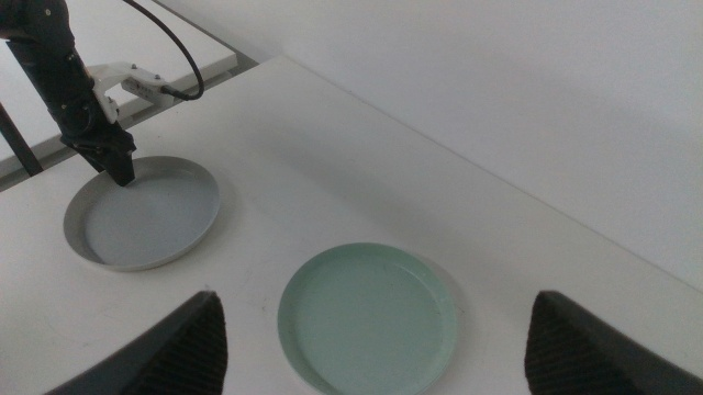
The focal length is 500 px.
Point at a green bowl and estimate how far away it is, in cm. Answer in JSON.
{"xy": [368, 318], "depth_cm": 53.2}
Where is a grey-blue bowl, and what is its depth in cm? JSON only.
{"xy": [144, 214], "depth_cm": 62.7}
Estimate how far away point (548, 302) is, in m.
0.109
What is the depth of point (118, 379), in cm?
7.8
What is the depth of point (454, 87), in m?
0.666
